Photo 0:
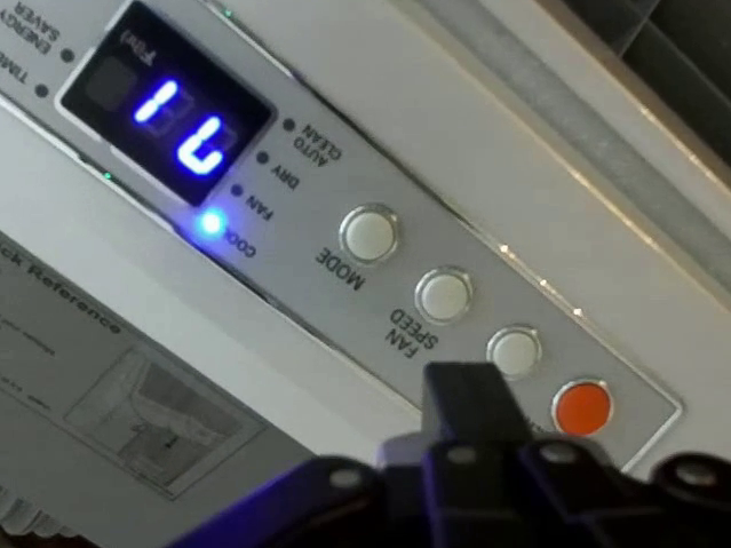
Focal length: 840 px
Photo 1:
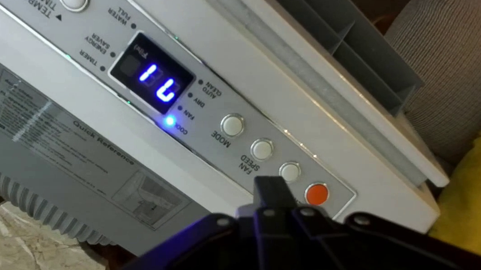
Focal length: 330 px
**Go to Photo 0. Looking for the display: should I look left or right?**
Left.

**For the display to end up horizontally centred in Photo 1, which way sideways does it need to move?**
Right.

